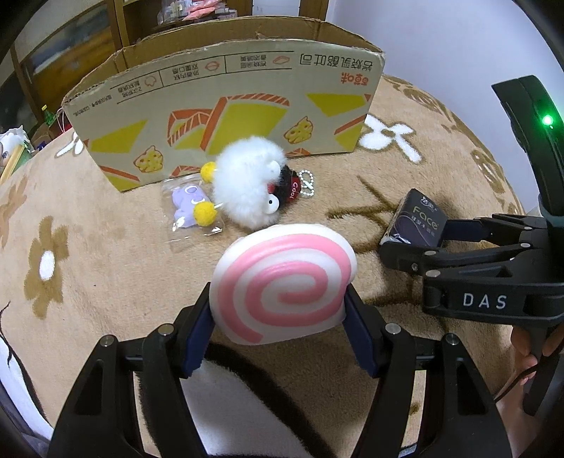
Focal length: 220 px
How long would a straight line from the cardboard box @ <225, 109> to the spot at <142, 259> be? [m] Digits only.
0.126

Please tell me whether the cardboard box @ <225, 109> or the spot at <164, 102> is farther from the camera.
cardboard box @ <225, 109>

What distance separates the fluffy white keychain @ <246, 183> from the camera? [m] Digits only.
0.124

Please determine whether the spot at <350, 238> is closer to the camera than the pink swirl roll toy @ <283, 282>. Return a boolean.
false

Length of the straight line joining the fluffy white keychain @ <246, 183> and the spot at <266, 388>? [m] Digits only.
0.126

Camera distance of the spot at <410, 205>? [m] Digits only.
0.147

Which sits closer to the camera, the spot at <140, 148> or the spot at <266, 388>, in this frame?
spot at <266, 388>

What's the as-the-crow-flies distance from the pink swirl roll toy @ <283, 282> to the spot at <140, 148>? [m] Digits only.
0.145

